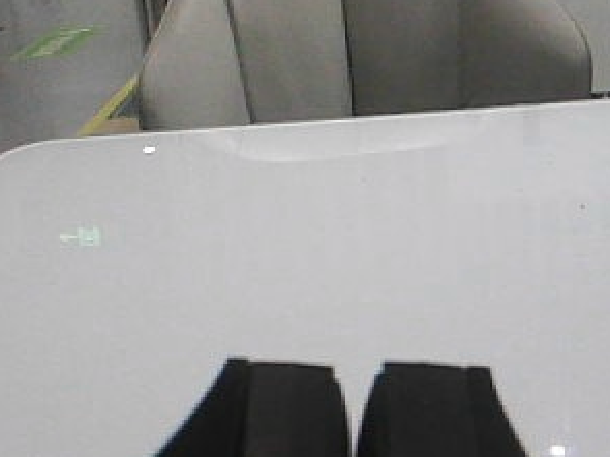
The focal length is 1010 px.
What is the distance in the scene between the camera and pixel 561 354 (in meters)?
0.498

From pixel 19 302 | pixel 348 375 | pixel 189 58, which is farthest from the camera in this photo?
pixel 189 58

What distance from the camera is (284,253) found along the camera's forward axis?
25.69 inches

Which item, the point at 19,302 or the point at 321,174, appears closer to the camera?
the point at 19,302

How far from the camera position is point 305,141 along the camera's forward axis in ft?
2.823

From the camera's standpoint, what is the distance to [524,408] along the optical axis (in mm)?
460

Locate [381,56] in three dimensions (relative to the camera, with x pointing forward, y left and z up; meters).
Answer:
(1.170, -0.089, 0.199)

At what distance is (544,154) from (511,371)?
1.056 feet

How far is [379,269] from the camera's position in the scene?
61.1 cm

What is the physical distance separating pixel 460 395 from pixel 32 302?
54.7cm

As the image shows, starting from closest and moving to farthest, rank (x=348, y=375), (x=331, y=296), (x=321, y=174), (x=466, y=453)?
(x=466, y=453) < (x=348, y=375) < (x=331, y=296) < (x=321, y=174)

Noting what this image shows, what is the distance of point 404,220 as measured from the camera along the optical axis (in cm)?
68.2

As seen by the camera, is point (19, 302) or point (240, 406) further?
point (19, 302)

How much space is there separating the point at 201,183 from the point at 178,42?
34.2cm

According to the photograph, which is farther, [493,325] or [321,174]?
[321,174]

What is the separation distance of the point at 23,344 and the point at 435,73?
695 mm

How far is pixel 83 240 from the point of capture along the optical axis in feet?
2.321

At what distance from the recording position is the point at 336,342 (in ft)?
1.760

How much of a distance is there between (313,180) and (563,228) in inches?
8.17

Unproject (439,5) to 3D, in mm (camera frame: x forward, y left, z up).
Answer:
(1137, -152, 253)

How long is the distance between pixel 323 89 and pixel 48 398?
0.722 meters

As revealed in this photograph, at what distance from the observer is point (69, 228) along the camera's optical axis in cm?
73.1

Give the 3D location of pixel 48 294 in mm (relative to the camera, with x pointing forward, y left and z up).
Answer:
(631, 156, -40)
